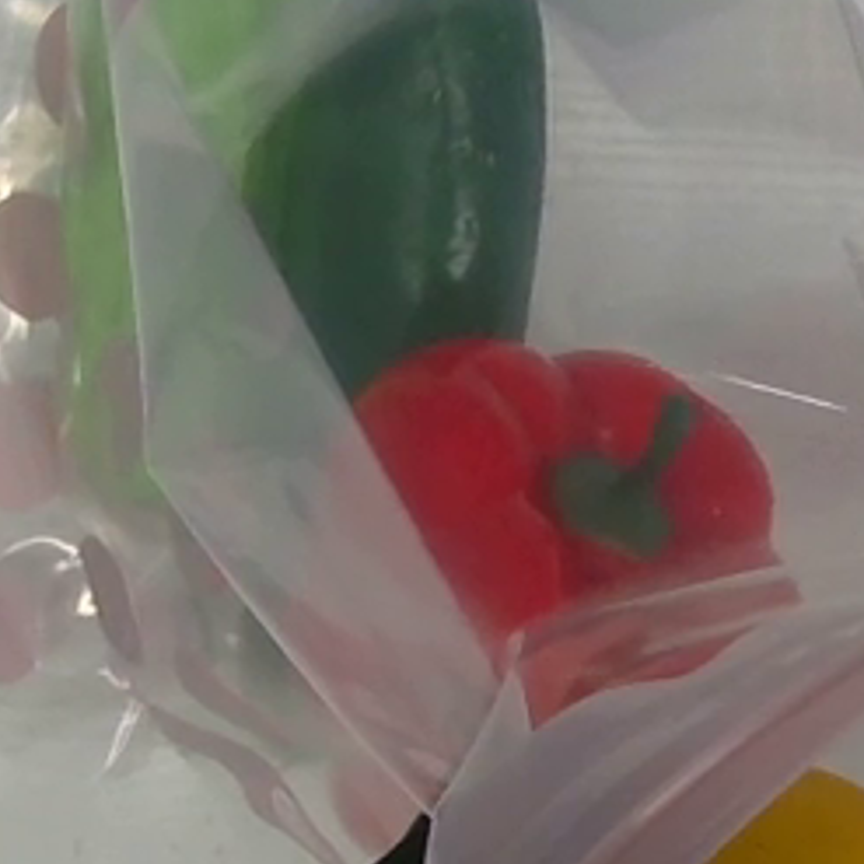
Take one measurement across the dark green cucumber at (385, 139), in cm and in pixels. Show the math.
Real size: about 6.1 cm
Edges: (260, 139), (543, 139)
Size in pixels = 543 - 260 = 283 px
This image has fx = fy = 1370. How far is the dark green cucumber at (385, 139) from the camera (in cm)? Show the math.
Distance = focal length * real size / size in pixels = 1370 * 6.1 / 283 = 29.5 cm
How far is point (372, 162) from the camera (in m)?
0.288
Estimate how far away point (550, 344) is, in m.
0.316
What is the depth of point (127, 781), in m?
0.324
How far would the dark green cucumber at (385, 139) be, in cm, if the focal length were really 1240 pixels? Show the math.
Distance = focal length * real size / size in pixels = 1240 * 6.1 / 283 = 26.7 cm
